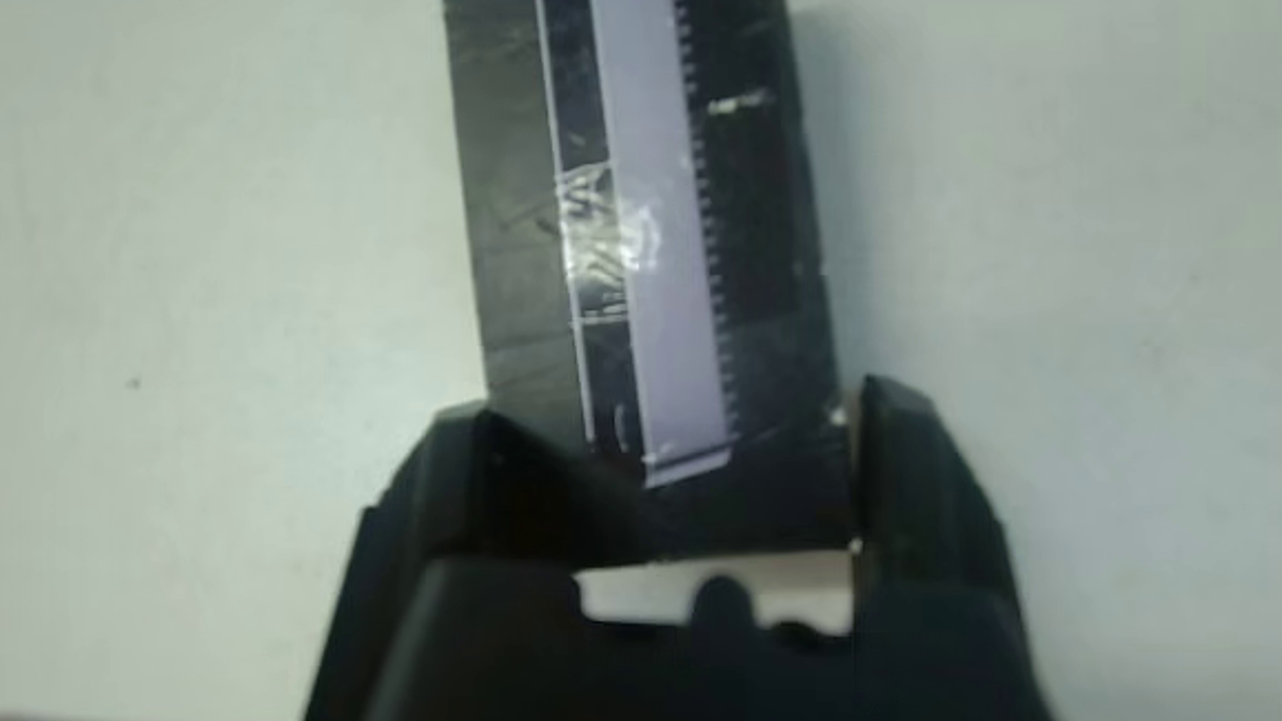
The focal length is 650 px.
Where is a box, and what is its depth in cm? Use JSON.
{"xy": [637, 187], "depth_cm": 9.6}
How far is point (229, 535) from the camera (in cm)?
14.2
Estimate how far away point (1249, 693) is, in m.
0.097
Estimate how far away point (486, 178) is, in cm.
10.2
